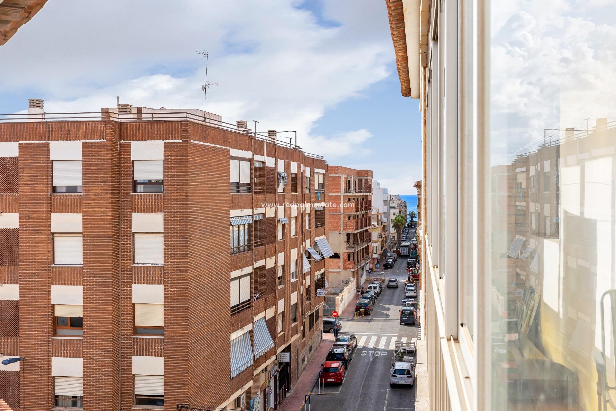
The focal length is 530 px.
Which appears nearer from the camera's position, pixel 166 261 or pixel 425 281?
pixel 425 281

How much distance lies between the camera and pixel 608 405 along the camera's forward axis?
32.4 inches

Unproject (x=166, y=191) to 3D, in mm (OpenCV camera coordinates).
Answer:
(-5418, -536, 20375)

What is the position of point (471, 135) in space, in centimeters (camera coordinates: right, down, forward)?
(62, -27, 201)

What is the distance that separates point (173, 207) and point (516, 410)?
19897mm

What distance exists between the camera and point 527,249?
1204 mm

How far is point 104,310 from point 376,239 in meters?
61.2

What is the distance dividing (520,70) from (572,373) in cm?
64

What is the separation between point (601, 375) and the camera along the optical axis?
840 mm

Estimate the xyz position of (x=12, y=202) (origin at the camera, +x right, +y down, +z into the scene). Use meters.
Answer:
(-11.68, -0.13, 20.98)

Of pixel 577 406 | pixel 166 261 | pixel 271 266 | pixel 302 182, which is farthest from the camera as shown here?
pixel 302 182

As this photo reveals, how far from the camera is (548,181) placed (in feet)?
3.50

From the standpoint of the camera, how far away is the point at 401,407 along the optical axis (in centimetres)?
2955

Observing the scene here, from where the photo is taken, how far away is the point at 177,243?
20297mm

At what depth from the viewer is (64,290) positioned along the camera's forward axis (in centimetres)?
2052

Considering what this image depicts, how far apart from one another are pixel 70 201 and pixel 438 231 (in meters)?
18.7

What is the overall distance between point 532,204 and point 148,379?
21.6 meters

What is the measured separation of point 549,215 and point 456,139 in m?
2.17

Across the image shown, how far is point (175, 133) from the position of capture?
2047 centimetres

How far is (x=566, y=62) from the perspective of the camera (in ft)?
3.11

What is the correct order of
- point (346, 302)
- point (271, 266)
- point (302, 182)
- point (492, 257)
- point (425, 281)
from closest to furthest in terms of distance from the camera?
point (492, 257)
point (425, 281)
point (271, 266)
point (302, 182)
point (346, 302)

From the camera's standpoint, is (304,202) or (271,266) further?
(304,202)

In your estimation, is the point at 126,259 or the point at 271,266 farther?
the point at 271,266
